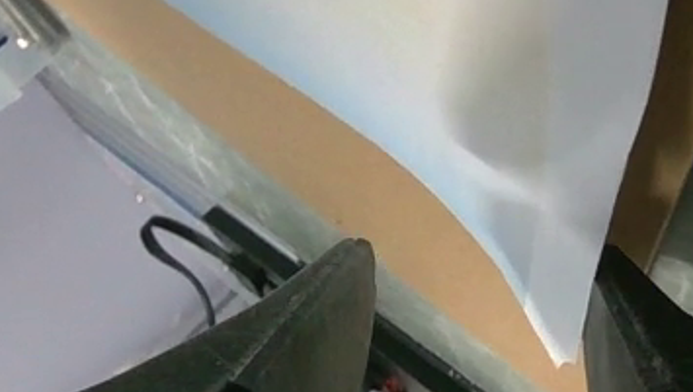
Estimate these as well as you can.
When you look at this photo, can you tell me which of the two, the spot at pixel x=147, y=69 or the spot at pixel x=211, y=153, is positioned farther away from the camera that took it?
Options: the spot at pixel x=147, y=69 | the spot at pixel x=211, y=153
the spot at pixel x=211, y=153
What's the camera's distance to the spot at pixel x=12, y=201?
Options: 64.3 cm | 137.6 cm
64.3 cm
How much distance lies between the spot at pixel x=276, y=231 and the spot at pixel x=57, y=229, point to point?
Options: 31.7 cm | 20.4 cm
31.7 cm
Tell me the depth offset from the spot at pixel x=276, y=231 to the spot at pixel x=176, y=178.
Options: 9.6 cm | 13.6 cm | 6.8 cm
9.6 cm
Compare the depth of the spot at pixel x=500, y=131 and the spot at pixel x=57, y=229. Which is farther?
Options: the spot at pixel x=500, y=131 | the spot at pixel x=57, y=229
the spot at pixel x=57, y=229
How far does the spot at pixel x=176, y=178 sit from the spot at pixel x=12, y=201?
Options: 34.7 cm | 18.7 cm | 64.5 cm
18.7 cm
